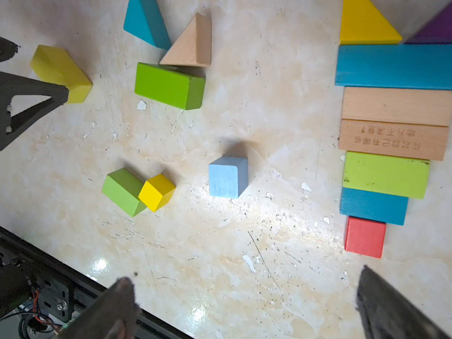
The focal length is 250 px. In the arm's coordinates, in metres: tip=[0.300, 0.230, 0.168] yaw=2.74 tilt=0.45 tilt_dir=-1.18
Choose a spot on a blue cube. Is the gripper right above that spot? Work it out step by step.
Blue cube: pixel (229, 168)
Spot straight below the gripper: (302, 180)
Gap right in the picture ≈ -0.063 m
Gap up in the picture ≈ 0.012 m
Picture right, in the arm's axes = (cos(yaw), sin(yaw)) = (cos(2.74), sin(2.74)) = (-0.920, 0.391)
Picture up, in the arm's axes = (-sin(yaw), cos(yaw)) = (-0.391, -0.920)
Move = gap right × picture right + gap up × picture up = -0.063 × (-0.920, 0.391) + 0.012 × (-0.391, -0.920) = (0.053, -0.036) m
New position = tip + move = (0.300, 0.230) + (0.053, -0.036) = (0.353, 0.194) m
Length of the move = √(0.053² + (-0.036)²) = 0.064 m
Lined up (within 0.02 m)? 0.064 ≥ 0.02, so no
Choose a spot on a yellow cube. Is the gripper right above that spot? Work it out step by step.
Yellow cube: pixel (52, 64)
Spot straight below the gripper: (302, 180)
Gap right in the picture ≈ -0.275 m
Gap up in the picture ≈ 0.108 m
Picture right, in the arm's axes = (cos(yaw), sin(yaw)) = (cos(2.74), sin(2.74)) = (-0.920, 0.391)
Picture up, in the arm's axes = (-sin(yaw), cos(yaw)) = (-0.391, -0.920)
Move = gap right × picture right + gap up × picture up = -0.275 × (-0.920, 0.391) + 0.108 × (-0.391, -0.920) = (0.211, -0.207) m
New position = tip + move = (0.300, 0.230) + (0.211, -0.207) = (0.511, 0.023) m
Length of the move = √(0.211² + (-0.207)²) = 0.296 m
Lined up (within 0.02 m)? 0.296 ≥ 0.02, so no
